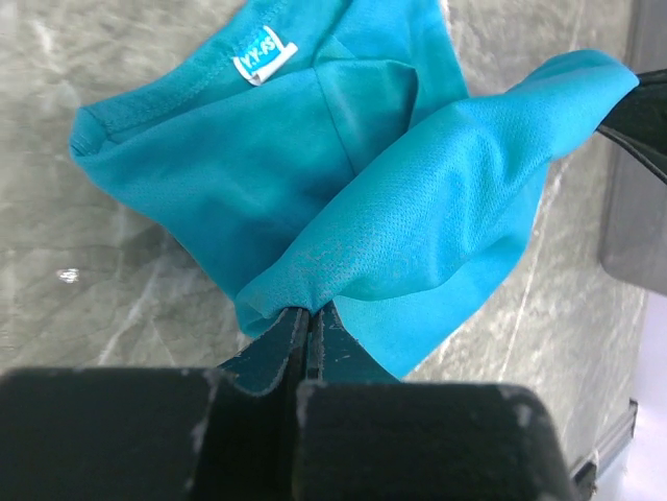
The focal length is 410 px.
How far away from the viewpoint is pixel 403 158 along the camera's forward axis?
0.150m

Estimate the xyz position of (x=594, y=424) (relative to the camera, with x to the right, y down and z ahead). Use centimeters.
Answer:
(40.3, 26.2, 61.9)

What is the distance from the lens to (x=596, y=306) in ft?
1.733

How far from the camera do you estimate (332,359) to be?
8.6 centimetres

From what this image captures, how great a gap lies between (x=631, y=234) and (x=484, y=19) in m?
0.335

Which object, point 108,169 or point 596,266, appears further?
point 596,266

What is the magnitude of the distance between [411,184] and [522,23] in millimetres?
259

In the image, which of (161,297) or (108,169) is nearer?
(108,169)

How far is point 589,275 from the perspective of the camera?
0.491m

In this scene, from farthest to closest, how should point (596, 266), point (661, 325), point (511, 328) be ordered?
point (661, 325), point (596, 266), point (511, 328)

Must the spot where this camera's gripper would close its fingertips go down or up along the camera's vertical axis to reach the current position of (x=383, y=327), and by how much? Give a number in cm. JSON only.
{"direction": "down", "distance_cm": 2.1}

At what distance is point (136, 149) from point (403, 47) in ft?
0.519

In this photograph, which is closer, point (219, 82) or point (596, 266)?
point (219, 82)

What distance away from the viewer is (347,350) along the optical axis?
9.1 centimetres

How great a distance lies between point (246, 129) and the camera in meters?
0.188

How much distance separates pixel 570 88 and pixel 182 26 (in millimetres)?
165

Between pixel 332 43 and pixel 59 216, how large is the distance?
14.9 cm

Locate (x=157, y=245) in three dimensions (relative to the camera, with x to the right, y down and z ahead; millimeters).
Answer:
(-78, -3, 182)

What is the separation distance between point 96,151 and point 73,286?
2.19 inches

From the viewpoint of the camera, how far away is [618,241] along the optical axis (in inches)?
19.02

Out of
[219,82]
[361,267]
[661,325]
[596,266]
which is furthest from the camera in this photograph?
[661,325]

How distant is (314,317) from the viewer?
0.120 meters

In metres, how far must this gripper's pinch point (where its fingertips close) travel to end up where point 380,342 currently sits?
0.080

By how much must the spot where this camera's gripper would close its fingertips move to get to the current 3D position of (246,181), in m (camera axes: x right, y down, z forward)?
(-0.034, -0.051, 0.040)

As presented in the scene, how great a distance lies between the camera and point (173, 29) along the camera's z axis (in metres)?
0.169

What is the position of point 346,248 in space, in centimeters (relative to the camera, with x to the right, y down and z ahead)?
(0.5, -0.1, 13.3)

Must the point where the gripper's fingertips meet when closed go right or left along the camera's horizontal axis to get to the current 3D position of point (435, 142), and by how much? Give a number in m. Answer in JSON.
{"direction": "right", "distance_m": 0.044}
